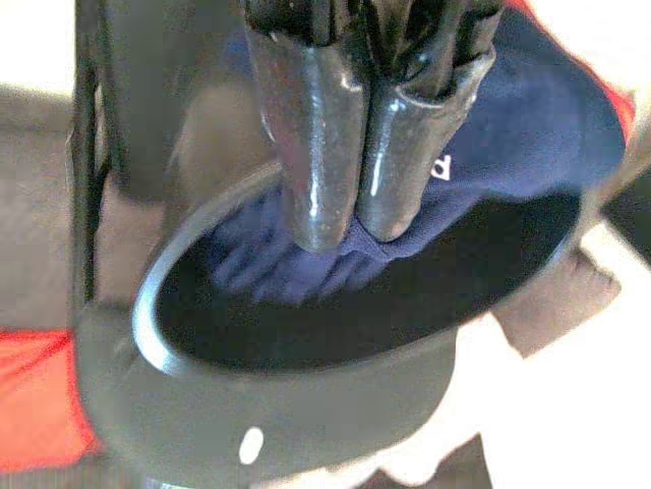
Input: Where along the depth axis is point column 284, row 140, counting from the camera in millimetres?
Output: 65
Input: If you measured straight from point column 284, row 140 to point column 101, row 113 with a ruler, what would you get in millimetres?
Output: 403
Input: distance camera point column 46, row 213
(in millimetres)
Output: 485
